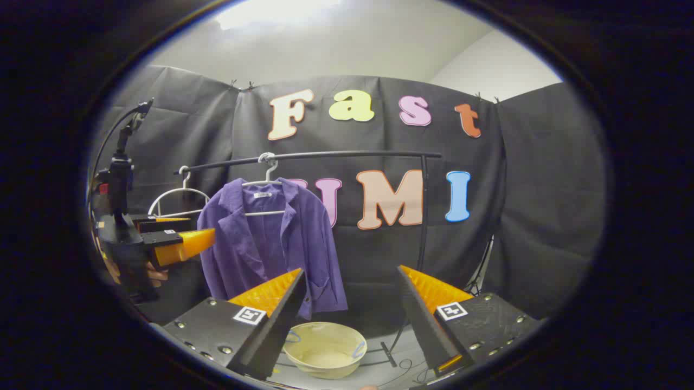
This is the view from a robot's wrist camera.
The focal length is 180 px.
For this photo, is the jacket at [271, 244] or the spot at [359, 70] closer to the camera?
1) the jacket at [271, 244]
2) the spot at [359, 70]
1)

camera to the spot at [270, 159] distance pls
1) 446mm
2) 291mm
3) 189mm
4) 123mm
1)

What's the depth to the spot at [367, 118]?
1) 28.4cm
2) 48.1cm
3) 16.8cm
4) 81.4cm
4)

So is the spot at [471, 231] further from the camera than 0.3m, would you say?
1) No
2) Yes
2)

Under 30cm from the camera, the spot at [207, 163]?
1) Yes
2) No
2)

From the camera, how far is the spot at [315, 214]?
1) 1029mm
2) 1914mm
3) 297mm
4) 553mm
4)

